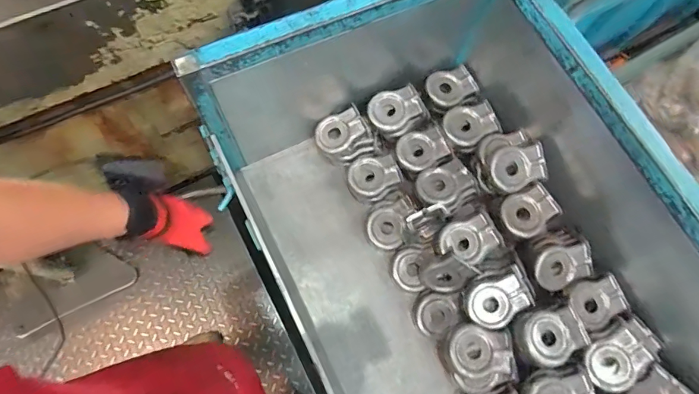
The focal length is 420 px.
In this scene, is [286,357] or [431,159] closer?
[431,159]

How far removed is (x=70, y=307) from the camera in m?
1.12

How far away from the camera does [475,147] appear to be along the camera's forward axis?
94.5 centimetres

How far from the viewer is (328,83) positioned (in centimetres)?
85.7

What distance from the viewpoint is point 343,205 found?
0.97m

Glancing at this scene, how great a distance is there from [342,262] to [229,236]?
0.47 m

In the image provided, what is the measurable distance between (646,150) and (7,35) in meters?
0.96

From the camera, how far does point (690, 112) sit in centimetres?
151.1

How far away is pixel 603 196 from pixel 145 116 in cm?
100.4

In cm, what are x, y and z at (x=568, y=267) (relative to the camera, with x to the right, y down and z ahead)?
(44.9, 14.4, 85.6)

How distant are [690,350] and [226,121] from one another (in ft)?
3.29

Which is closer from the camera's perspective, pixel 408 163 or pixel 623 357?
pixel 623 357

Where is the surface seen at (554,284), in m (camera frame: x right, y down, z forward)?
(0.422, 0.180, 0.860)

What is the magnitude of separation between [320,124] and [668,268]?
78.7 centimetres

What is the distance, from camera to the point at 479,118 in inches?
36.87

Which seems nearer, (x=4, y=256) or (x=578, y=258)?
(x=4, y=256)

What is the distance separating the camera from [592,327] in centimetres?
83.2

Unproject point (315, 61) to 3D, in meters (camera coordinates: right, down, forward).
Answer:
(-0.062, -0.252, 0.774)

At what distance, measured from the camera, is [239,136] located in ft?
2.89

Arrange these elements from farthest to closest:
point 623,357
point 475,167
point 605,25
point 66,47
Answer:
point 605,25
point 475,167
point 623,357
point 66,47

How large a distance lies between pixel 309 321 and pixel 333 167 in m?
0.35

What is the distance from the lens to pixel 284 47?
0.69m

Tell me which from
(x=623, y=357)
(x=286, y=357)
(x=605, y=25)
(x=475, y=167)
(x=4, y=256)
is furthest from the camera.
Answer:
(x=605, y=25)
